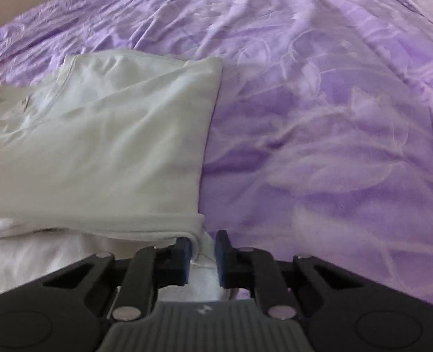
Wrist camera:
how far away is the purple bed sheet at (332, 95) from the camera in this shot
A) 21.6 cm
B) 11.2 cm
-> A)
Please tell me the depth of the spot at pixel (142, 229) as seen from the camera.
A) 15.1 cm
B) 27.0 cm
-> A)
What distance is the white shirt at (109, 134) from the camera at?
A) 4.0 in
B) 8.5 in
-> B)
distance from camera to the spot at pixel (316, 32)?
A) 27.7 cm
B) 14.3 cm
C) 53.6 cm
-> A)
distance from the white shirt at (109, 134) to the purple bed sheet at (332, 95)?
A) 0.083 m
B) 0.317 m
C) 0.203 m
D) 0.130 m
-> C)
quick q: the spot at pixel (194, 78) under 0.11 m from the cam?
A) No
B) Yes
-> A)
